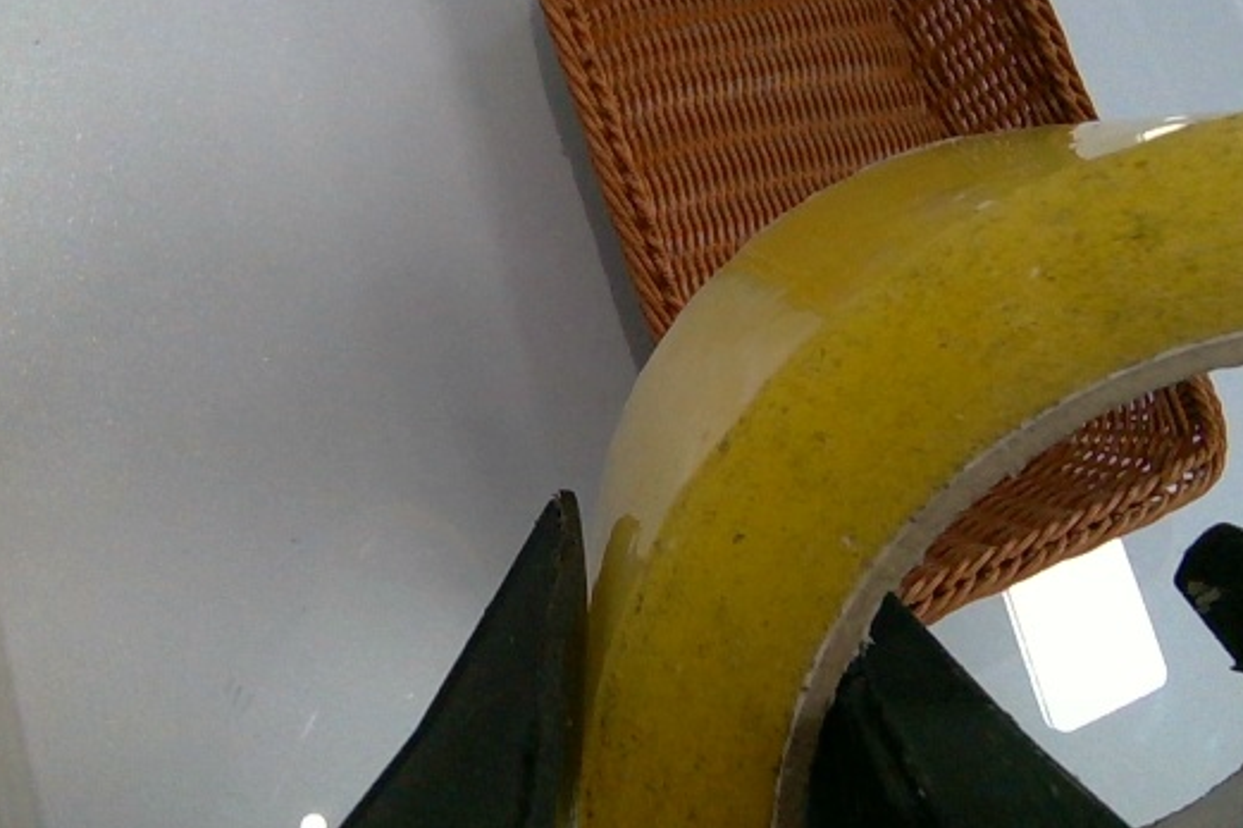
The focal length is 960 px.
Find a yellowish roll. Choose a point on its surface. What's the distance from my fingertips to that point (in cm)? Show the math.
Where the fingertips would meet: at (664, 528), depth ≈ 10.2 cm
Yellowish roll: at (941, 340), depth ≈ 6.6 cm
Forward = object depth − fingertip depth = 6.6 − 10.2 = -3.6 cm
Right of the fingertips ≈ 1.6 cm
Down from the fingertips ≈ -2.1 cm
Distance = √(forward² + right² + down²) = √((-3.6)² + 1.6² + (-2.1)²) = 4.5 cm
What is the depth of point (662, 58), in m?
0.422
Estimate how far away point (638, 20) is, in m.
0.425
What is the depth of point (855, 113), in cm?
44.8
